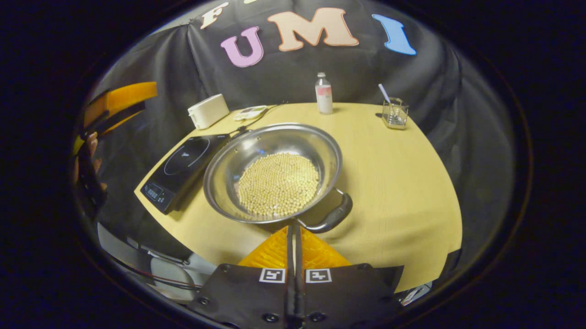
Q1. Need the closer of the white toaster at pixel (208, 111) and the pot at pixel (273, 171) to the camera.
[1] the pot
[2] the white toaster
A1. [1] the pot

